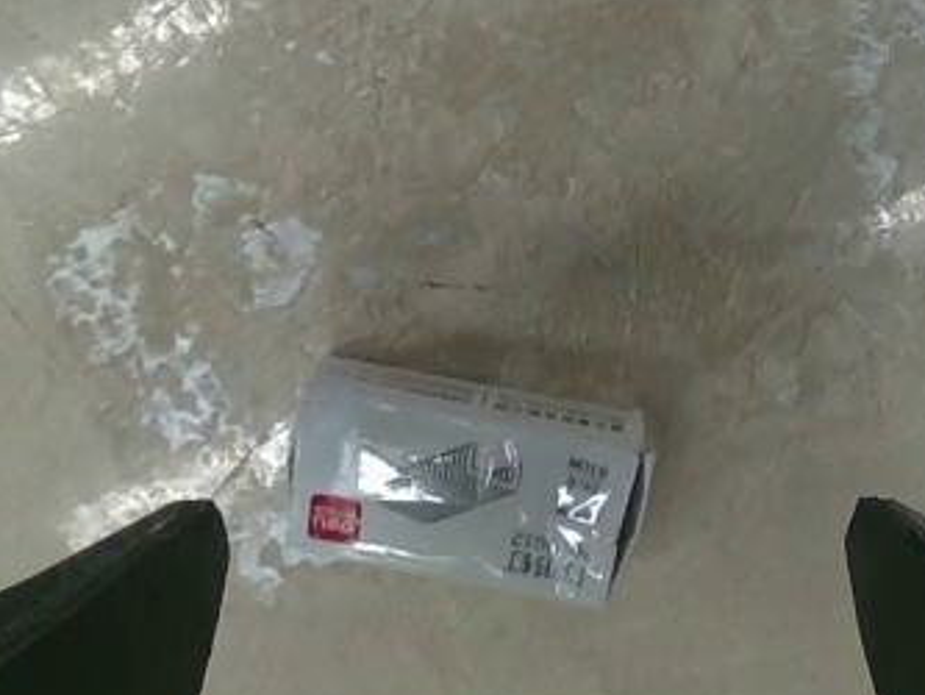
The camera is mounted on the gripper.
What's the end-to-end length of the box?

6cm

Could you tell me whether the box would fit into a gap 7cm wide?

yes

